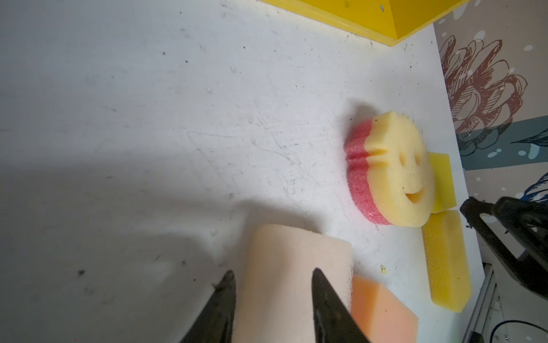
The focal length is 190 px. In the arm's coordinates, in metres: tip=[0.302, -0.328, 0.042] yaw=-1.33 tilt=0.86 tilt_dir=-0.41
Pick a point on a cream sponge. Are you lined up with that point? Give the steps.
Cream sponge: pixel (284, 267)
Going straight down, the gripper lands at: (243, 264)
Offset right in the picture ≈ 0.014 m
Offset up in the picture ≈ 0.001 m
Picture right, in the arm's axes = (cos(yaw), sin(yaw)) = (cos(-1.33), sin(-1.33)) = (0.238, -0.971)
Picture up, in the arm's axes = (-sin(yaw), cos(yaw)) = (0.971, 0.238)
Move = offset right * picture right + offset up * picture up = 0.014 * (0.238, -0.971) + 0.001 * (0.971, 0.238) = (0.004, -0.013) m
Target = tip + move = (0.302, -0.328) + (0.004, -0.013) = (0.306, -0.341) m
Length of the move = sqrt(0.004^2 + (-0.013)^2) = 0.014 m
Lined up (within 0.02 m)? 0.014 < 0.02, so yes
